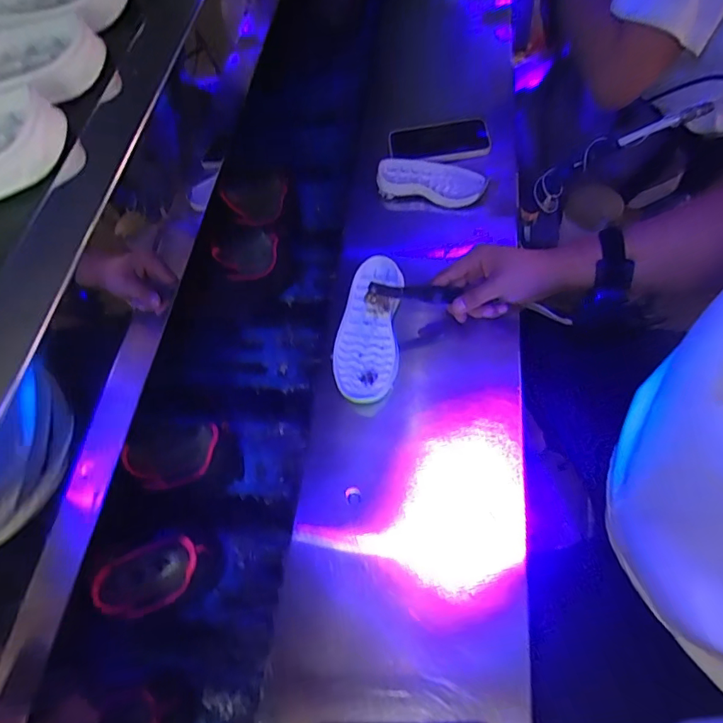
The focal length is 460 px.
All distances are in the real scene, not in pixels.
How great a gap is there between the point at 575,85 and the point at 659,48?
0.294 metres

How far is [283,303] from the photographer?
69.3 cm

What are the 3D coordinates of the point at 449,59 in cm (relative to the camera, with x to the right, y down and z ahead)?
(19.8, -67.7, 103.6)

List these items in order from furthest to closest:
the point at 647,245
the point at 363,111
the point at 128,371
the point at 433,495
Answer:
the point at 363,111
the point at 433,495
the point at 128,371
the point at 647,245

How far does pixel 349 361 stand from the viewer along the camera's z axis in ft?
1.892

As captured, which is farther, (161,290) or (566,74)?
(566,74)

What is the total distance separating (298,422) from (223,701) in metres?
0.307

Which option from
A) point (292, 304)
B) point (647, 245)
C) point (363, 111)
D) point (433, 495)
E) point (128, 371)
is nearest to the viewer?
point (647, 245)

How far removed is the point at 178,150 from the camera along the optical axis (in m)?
0.970

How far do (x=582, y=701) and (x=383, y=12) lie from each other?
3.695 feet

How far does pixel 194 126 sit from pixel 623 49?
781 millimetres

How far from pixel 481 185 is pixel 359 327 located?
0.934 feet

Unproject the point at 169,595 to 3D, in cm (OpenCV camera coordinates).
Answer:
(-19.7, 24.0, 47.4)

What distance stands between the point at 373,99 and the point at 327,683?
3.455 feet

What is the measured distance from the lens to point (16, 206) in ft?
0.971

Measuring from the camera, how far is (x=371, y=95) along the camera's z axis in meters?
0.996

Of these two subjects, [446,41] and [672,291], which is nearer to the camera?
[672,291]

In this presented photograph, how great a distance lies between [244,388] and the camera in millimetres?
637

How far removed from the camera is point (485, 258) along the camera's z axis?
0.537m

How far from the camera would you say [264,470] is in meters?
0.579

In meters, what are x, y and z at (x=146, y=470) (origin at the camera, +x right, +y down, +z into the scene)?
(-0.235, 0.119, 0.505)

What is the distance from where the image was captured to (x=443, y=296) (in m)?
0.542

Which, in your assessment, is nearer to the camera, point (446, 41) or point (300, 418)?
point (300, 418)
